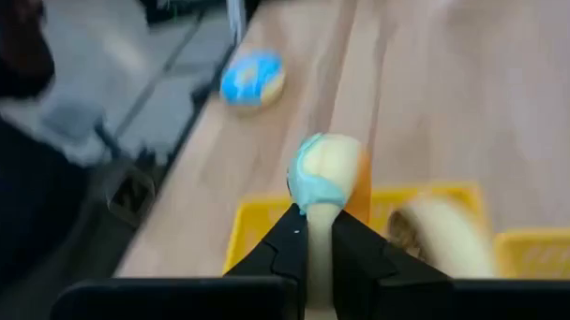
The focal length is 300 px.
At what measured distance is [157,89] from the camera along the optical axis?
2217 millimetres

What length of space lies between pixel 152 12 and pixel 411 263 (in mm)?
730

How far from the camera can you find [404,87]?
0.312m

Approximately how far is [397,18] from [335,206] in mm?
371

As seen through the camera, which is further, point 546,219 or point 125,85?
point 125,85

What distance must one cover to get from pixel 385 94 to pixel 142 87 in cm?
241.5

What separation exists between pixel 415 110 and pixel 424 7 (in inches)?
6.95

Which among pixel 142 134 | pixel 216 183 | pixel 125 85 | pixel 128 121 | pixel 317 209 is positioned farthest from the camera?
pixel 125 85

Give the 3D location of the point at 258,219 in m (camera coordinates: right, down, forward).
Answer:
(-0.020, 0.045, 0.228)

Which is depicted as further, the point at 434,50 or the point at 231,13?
the point at 231,13

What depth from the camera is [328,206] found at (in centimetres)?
9.7

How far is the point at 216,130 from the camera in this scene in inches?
15.01

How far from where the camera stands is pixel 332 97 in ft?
1.120

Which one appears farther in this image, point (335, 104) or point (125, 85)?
point (125, 85)

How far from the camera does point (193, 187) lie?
1.098 ft

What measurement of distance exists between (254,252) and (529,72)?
0.318 m

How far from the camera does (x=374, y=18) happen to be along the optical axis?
15.93 inches

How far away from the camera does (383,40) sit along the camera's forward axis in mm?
369

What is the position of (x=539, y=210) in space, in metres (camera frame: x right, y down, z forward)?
(0.172, 0.034, 0.203)

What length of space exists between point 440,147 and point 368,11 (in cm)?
25.2

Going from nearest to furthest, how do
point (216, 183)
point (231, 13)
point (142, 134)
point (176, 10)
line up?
1. point (216, 183)
2. point (231, 13)
3. point (176, 10)
4. point (142, 134)

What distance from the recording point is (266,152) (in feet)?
1.070

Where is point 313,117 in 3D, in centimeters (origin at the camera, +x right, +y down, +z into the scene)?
(3.1, -4.7, 33.3)
